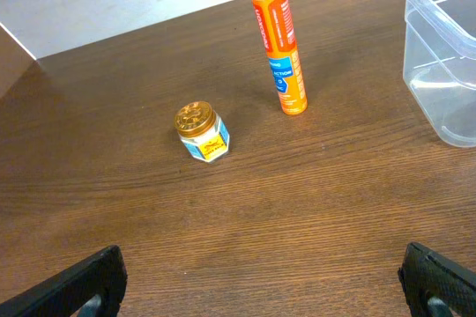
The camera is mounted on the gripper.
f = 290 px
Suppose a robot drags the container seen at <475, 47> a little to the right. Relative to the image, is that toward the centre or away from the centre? Away from the centre
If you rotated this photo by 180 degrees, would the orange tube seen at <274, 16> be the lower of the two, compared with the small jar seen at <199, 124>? Yes
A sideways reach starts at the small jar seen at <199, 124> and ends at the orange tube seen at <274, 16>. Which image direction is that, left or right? Right
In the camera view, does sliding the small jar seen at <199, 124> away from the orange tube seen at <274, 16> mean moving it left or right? Left
